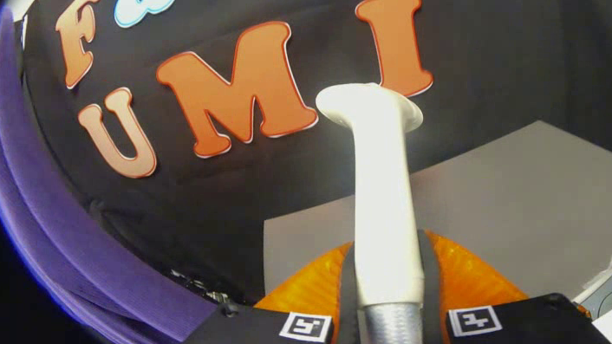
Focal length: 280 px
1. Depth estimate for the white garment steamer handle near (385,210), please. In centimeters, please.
It's roughly 12.7 centimeters from the lens.
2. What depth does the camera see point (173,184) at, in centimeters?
86.5 centimeters or so.
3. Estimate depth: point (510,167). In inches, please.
13.2 inches.
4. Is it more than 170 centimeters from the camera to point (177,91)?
Nope
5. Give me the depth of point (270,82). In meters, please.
It's roughly 0.685 meters from the lens.
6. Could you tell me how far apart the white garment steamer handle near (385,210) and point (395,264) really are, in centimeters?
Straight line: 3.0 centimeters.
